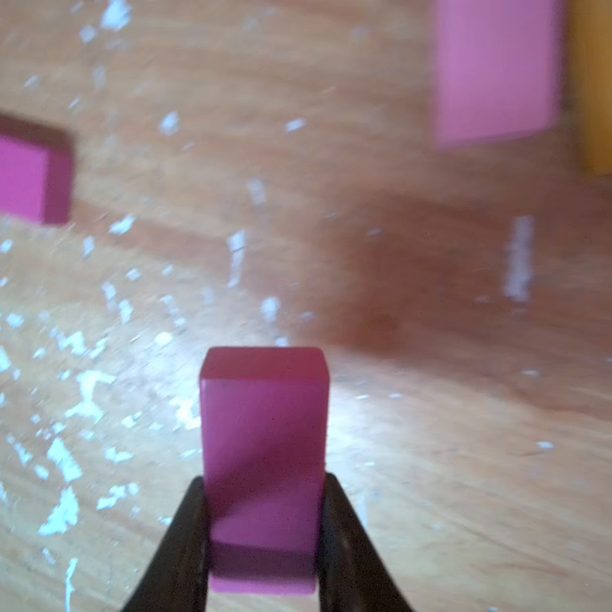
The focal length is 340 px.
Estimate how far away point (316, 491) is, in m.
0.082
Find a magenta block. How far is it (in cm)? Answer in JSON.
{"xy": [262, 387], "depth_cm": 7.7}
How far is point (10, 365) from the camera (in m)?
0.182
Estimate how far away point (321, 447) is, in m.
0.080
